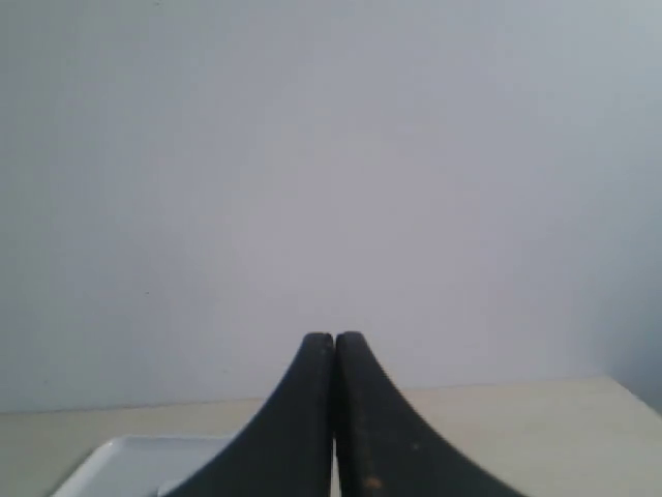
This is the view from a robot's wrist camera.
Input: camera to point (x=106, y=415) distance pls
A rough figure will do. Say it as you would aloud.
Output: Seventy centimetres
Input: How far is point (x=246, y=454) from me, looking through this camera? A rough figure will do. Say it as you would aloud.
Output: Seven centimetres
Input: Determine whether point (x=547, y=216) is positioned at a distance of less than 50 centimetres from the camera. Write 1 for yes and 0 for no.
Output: 0
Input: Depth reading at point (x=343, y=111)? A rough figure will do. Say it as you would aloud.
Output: Sixty-four centimetres
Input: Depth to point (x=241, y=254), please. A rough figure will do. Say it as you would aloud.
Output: Sixty-eight centimetres
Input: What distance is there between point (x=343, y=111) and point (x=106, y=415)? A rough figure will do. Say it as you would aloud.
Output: Fifty-two centimetres
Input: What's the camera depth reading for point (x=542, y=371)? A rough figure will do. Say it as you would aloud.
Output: Seventy-two centimetres
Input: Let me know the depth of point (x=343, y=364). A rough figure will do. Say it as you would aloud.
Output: Ten centimetres
